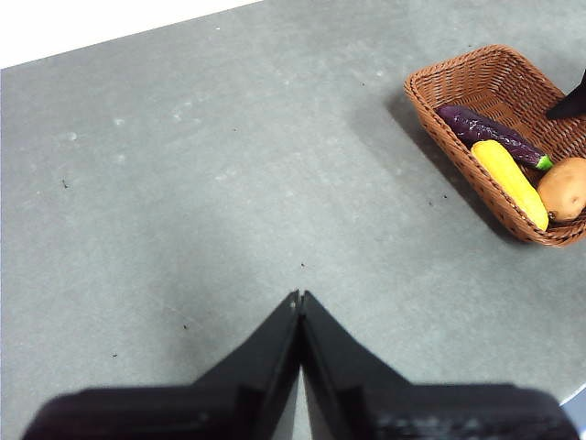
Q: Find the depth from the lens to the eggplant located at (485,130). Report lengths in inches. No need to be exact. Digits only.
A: 22
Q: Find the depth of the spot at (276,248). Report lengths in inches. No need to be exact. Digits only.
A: 20
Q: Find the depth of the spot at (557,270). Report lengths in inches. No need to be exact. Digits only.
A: 19
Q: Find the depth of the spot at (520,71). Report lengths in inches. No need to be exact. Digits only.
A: 23
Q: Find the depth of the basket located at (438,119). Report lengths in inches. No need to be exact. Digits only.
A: 21
